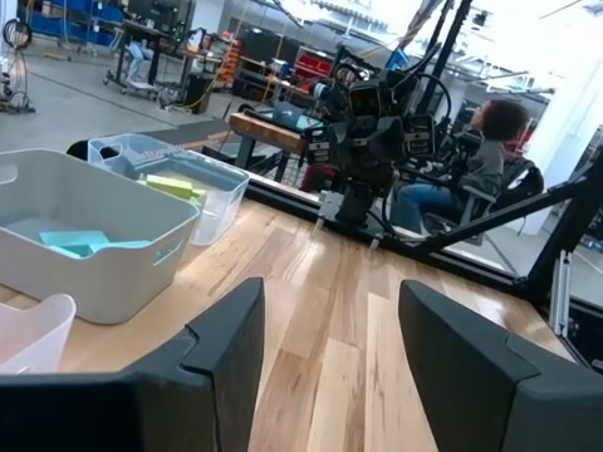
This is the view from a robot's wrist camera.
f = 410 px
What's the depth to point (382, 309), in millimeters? 531 millimeters
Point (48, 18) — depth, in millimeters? 5270 millimeters
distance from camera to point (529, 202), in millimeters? 694 millimeters
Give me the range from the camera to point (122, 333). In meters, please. 0.338 meters
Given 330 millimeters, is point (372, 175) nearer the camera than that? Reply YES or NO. NO
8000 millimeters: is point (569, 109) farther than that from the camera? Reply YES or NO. NO
